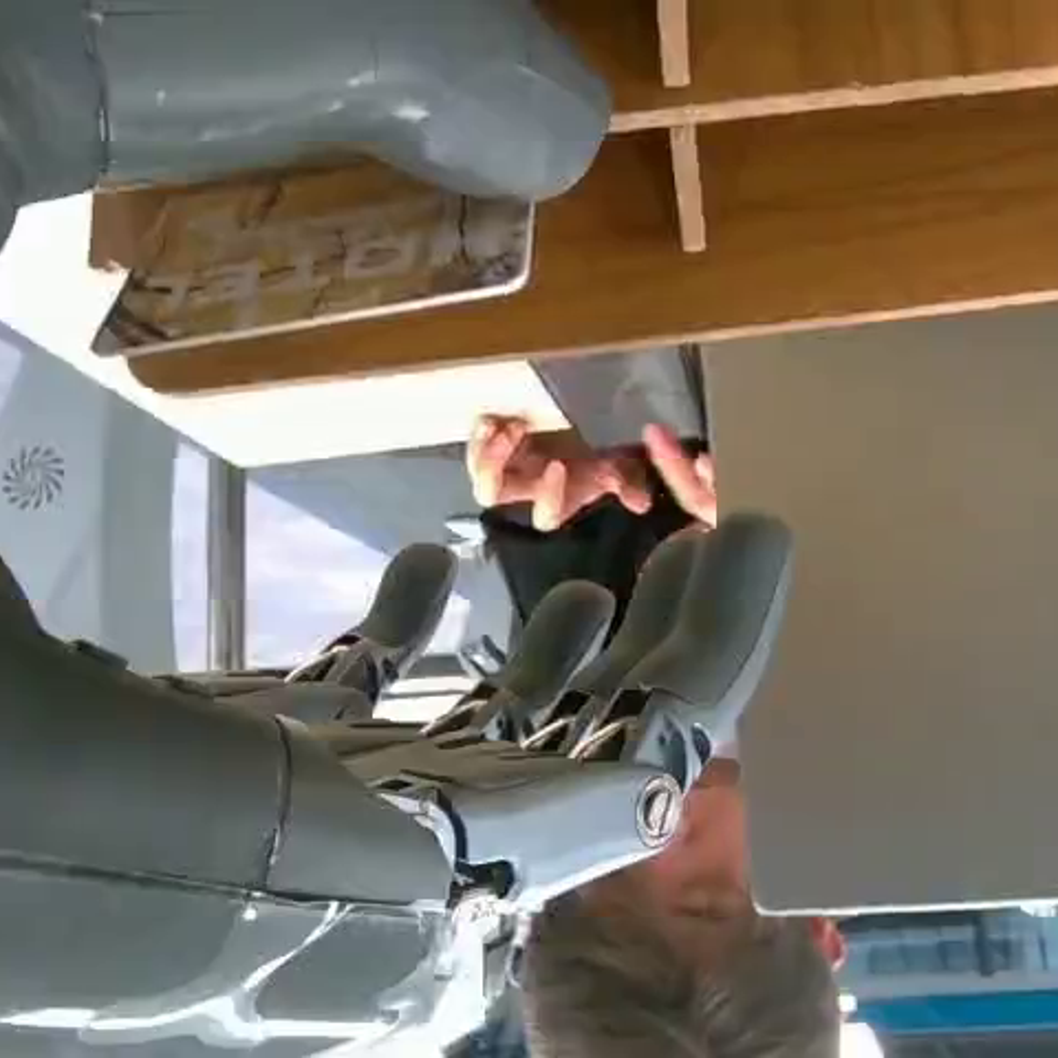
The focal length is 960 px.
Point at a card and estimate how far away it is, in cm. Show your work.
Location: (311, 254)
Edge pixels: (125, 271), (535, 211)
Apparent size = √((535 − 125)² + (271 − 211)²) = 414 px
Real size ≈ 5.5 cm
Distance from the camera = focal length × real size / apparent size = 960 × 5.5 / 414 = 12.8 cm
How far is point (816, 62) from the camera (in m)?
0.124
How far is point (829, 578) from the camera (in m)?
0.319
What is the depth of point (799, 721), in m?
0.301
